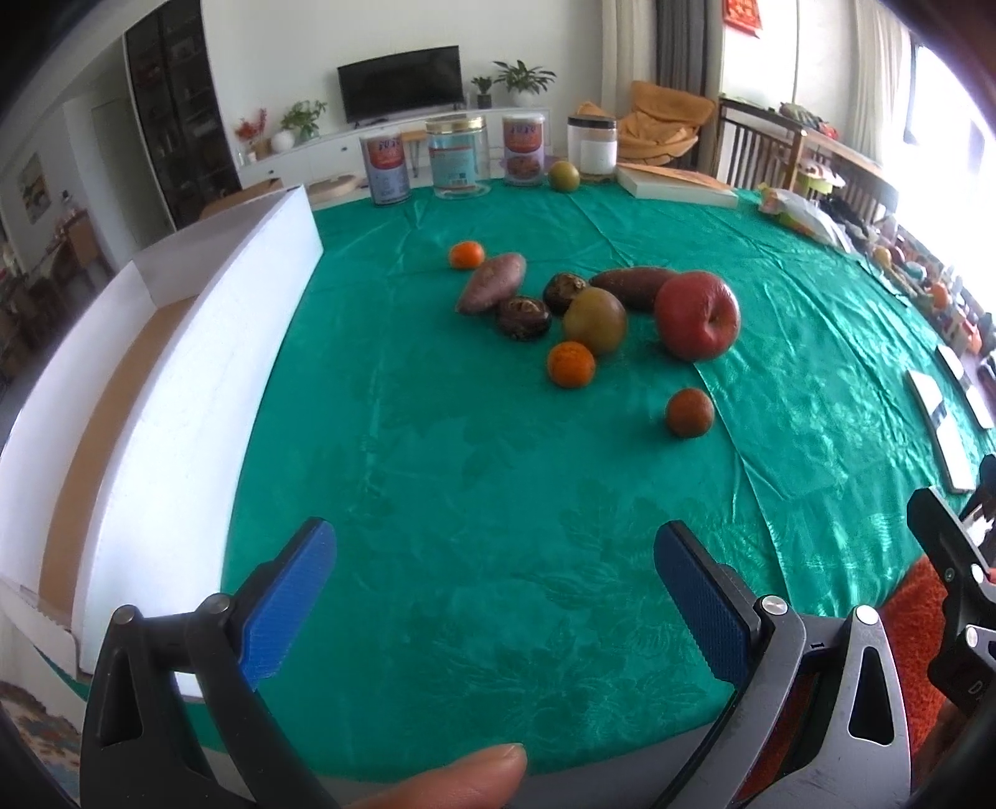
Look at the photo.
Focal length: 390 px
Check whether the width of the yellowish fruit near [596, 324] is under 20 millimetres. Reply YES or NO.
NO

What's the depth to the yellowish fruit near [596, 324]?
roughly 250 millimetres

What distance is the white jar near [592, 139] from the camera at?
roughly 482 millimetres

